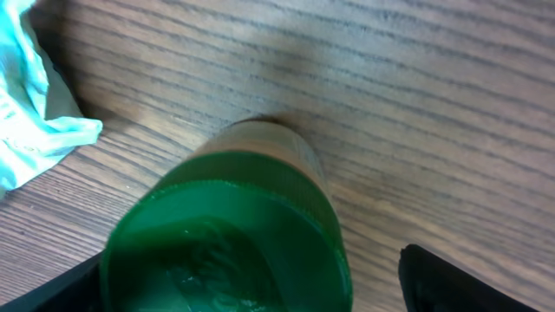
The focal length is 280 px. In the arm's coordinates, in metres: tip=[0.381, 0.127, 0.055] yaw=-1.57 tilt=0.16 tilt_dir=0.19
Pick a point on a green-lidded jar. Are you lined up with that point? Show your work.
Green-lidded jar: pixel (226, 243)
Where the gripper would land: (278, 189)
Offset right in the image: about -0.011 m
Offset up in the image: about 0.021 m (as if seen from straight overhead; perspective puts the point's pixel below the landing spot)
Image right, in the arm's axes = (cos(yaw), sin(yaw)) = (cos(-1.57), sin(-1.57)) = (0.001, -1.000)
Image up, in the arm's axes = (-sin(yaw), cos(yaw)) = (1.000, 0.001)
Move = offset right * image right + offset up * image up = -0.011 * (0.001, -1.000) + 0.021 * (1.000, 0.001) = (0.021, 0.011) m
Target = tip + move = (0.381, 0.127) + (0.021, 0.011) = (0.402, 0.138) m
Length of the move = sqrt(0.021^2 + 0.011^2) = 0.024 m
Lined up (within 0.02 m)? 0.024 >= 0.02, so no
